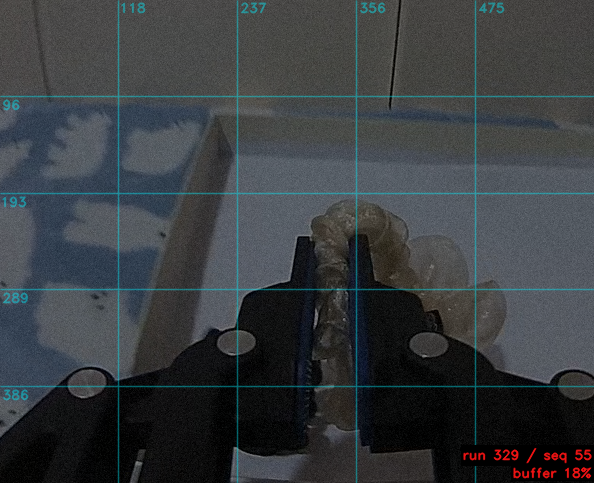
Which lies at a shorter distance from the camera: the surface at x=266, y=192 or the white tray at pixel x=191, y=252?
the white tray at pixel x=191, y=252
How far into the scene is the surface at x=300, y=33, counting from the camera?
35.7 centimeters
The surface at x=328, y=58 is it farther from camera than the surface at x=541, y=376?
yes
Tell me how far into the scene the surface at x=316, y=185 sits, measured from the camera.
30.7 centimeters
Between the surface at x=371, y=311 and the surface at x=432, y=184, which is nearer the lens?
the surface at x=371, y=311
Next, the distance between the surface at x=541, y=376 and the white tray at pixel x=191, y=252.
19.0 centimeters
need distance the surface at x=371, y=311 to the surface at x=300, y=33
31.9 centimeters
